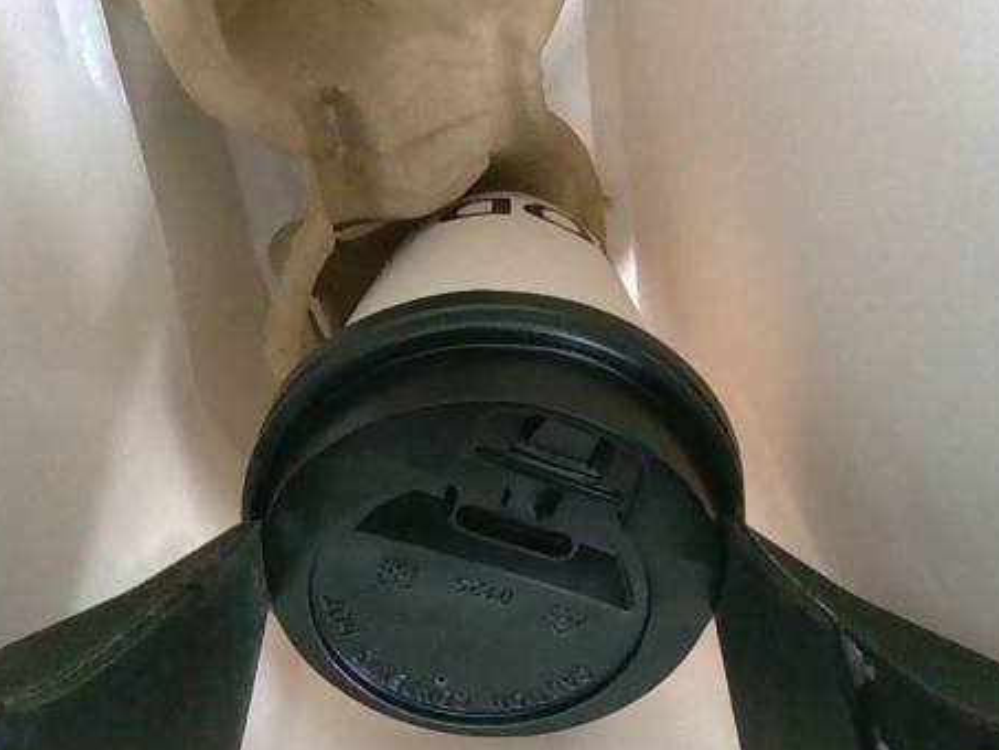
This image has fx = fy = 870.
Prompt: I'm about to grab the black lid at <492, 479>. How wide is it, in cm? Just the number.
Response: 7.6

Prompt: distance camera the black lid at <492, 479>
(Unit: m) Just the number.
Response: 0.129

